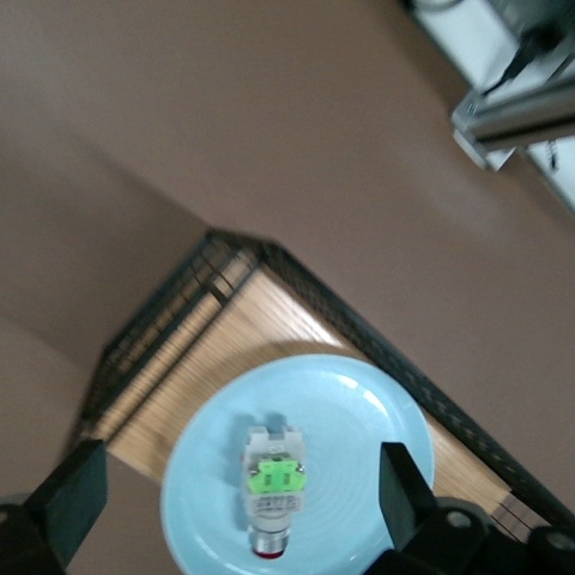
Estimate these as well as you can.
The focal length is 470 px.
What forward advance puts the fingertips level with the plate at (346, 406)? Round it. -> 0.14 metres
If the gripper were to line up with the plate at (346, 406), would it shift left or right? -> right
